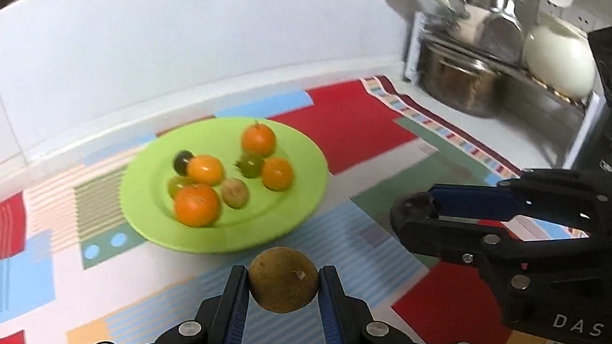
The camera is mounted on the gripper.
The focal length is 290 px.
> If depth is the z coordinate along the optical axis, pointing away from the lens, is the depth of the olive-green round fruit at (282,277) higher than that of the round brown fruit at (234,191)?
No
> Would the olive-green round fruit at (282,277) need a longer hook than the round brown fruit at (234,191) to pull it in to the camera?
No
